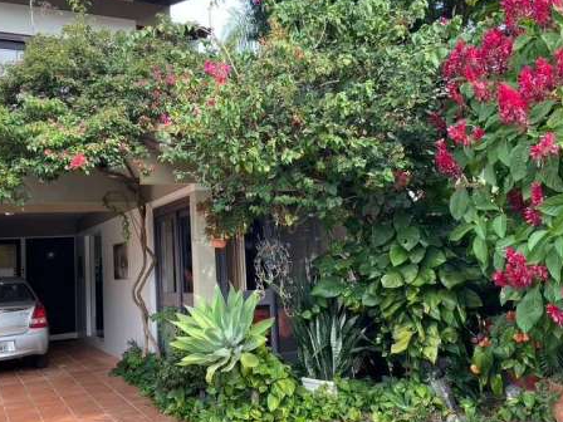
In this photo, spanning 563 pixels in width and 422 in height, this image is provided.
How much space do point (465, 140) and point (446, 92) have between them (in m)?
0.90

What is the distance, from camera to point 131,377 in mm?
8019

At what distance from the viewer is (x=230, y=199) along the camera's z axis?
5.84m

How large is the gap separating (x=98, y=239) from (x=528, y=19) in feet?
30.3

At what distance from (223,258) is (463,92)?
3.96m

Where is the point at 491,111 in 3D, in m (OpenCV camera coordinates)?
(1.65, -0.78, 4.56)

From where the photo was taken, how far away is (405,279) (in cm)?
534

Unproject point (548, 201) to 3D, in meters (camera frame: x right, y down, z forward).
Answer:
(1.85, -0.07, 4.04)

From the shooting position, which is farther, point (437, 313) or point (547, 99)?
point (437, 313)

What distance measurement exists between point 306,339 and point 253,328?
3.04ft

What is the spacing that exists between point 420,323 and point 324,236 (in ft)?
7.25

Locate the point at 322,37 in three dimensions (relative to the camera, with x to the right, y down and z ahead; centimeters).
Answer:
(37, -158, 524)

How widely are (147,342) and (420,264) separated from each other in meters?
4.67

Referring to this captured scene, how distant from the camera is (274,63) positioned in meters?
5.04

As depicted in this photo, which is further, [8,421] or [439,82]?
[8,421]

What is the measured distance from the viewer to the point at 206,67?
5.34m

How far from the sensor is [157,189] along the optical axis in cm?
804

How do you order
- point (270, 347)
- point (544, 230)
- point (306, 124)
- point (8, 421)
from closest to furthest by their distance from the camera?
point (544, 230) < point (306, 124) < point (8, 421) < point (270, 347)

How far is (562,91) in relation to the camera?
404 cm

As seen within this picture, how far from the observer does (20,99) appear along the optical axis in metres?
6.43

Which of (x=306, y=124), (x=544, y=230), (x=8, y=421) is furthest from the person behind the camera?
(x=8, y=421)

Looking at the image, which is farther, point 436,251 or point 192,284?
point 192,284

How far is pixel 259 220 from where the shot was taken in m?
7.67
